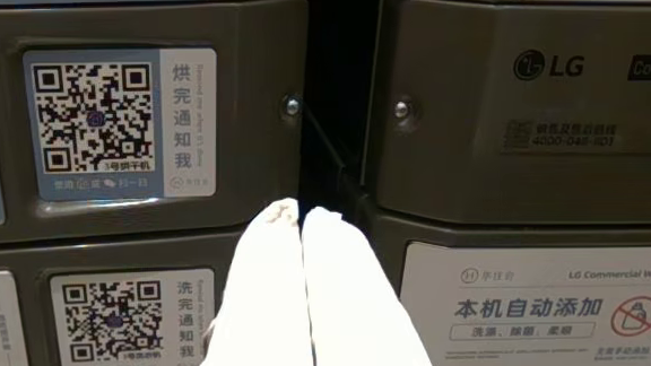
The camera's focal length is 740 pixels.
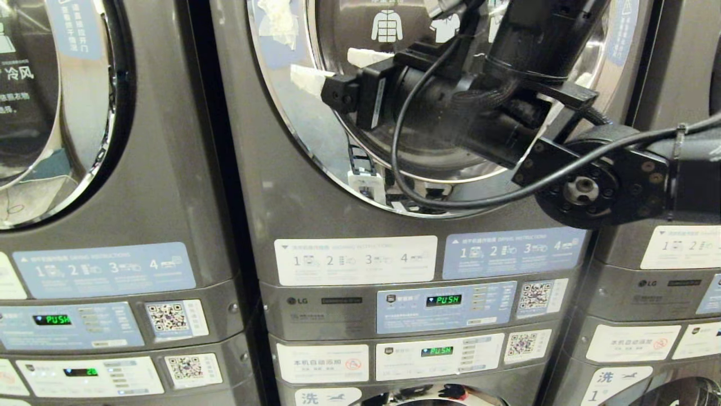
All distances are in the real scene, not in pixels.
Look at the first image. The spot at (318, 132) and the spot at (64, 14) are 7.5 in apart.
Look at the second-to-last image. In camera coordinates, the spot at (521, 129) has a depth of 17.6 in.
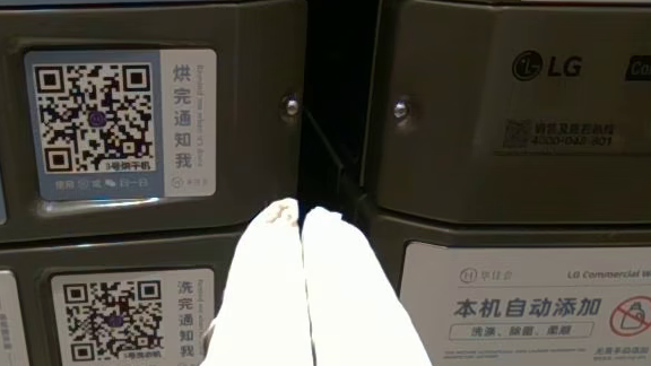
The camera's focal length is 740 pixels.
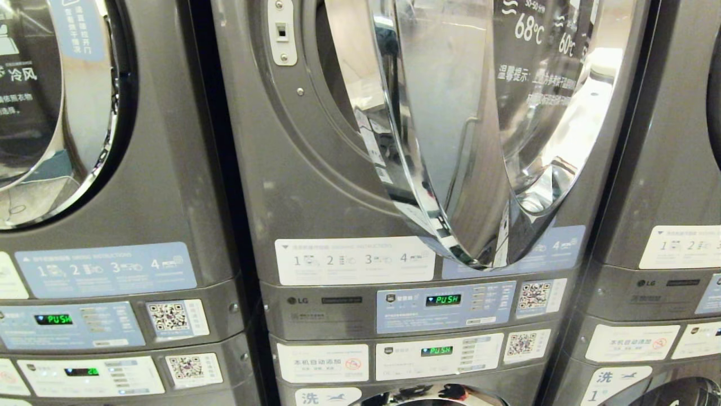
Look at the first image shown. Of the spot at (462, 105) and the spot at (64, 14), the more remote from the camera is the spot at (462, 105).
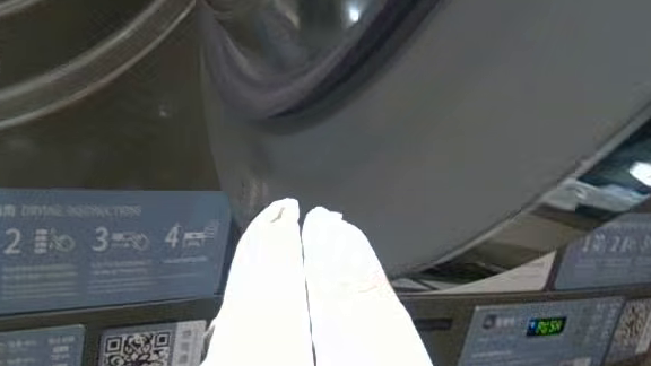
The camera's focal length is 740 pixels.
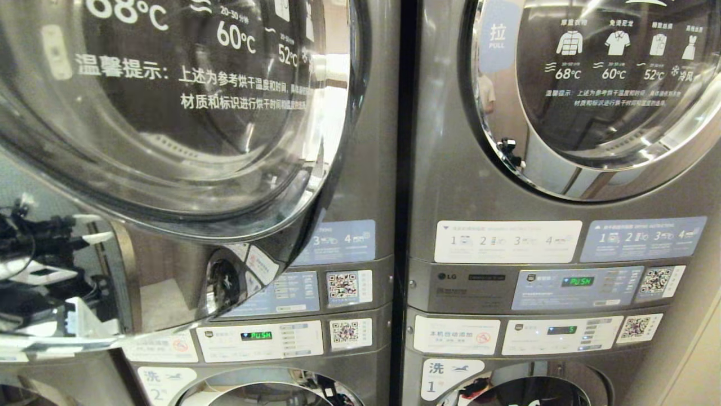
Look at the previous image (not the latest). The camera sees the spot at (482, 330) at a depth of 32.5 in.
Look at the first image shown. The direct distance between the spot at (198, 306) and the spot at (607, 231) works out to 10.3 in.
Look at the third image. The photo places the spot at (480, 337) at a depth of 20.1 in.
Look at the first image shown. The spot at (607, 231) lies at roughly 19.2 in from the camera.
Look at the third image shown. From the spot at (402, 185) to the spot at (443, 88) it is 2.6 in.
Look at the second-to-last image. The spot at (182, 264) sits 23.9 in from the camera.
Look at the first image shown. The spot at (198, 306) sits 18.3 in from the camera.
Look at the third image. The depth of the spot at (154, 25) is 15.3 in.
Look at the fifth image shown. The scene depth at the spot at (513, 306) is 33.2 in.
